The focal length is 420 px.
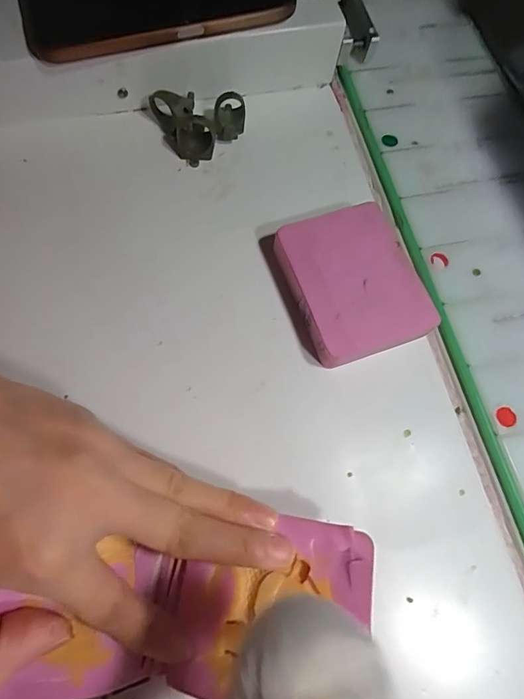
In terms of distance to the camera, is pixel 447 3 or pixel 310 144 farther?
pixel 447 3

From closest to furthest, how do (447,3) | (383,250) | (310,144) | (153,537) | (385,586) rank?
1. (153,537)
2. (385,586)
3. (383,250)
4. (310,144)
5. (447,3)

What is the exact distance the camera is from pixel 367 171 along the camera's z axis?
28.7cm

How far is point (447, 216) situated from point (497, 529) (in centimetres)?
18.1

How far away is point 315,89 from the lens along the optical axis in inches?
11.83

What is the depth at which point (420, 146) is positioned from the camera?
28.4cm

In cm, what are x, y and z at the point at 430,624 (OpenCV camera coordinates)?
(7.8, 12.7, 20.8)

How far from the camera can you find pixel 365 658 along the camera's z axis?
11.2 centimetres

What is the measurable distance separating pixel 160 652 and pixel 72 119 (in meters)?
0.315

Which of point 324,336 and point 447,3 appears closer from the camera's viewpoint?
point 324,336

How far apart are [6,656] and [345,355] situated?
0.179 m

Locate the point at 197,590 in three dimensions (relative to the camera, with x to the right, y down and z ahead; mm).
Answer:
(-27, 101, 184)

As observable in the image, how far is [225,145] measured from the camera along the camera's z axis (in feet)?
0.916

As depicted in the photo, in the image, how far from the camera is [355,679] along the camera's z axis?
0.110m

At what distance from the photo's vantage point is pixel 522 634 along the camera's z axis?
0.211 m

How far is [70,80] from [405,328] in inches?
10.18

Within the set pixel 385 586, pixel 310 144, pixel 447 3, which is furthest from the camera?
pixel 447 3

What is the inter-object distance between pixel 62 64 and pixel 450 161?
0.838ft

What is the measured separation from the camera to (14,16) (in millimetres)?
258

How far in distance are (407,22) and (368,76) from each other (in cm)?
6.8

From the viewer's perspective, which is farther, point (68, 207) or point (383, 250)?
point (68, 207)

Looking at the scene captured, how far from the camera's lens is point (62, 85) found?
258 millimetres

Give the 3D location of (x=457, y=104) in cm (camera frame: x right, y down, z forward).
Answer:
(13.9, -17.6, 29.7)
